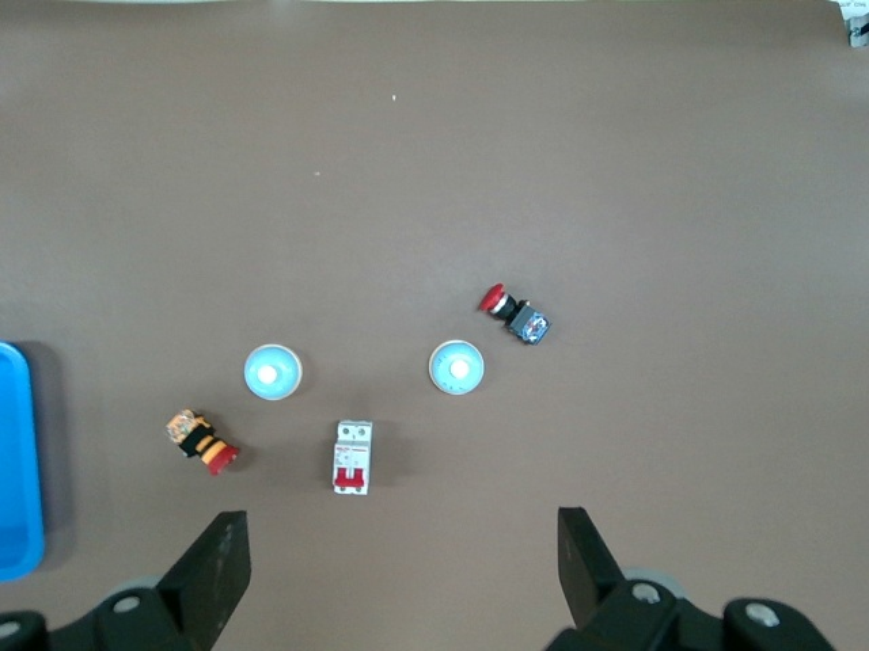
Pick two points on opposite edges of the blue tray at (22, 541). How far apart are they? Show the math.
Actual span ≈ 24.0 cm
Edges: (21, 356), (21, 575)
Span in pixels = 575 − 356 = 219 px
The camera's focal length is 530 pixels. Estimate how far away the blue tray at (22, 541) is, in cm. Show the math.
Distance = focal length × actual span ÷ span in pixels = 530 × 24.0 ÷ 219 = 58.1 cm
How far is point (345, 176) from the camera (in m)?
0.61
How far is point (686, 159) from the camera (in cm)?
64.1
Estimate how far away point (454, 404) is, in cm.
62.8
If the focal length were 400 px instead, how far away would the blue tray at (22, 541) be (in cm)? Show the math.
Distance = focal length × actual span ÷ span in pixels = 400 × 24.0 ÷ 219 = 43.8 cm
